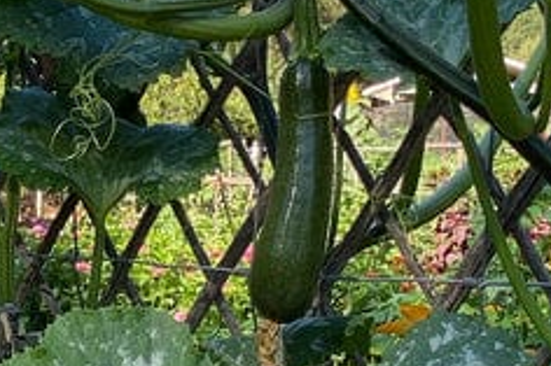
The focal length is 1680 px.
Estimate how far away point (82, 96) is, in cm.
128.9
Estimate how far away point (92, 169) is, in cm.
130.0
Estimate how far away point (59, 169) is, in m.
1.287
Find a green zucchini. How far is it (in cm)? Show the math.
Location: (297, 196)
Endpoints: (281, 322), (314, 59)
Apparent size = sqrt((314 - 281)^2 + (322 - 59)^2) = 265 px
Physical size ≈ 17.5 cm
Depth = focal length * physical size / apparent size = 1680 * 17.5 / 265 = 110.9 cm
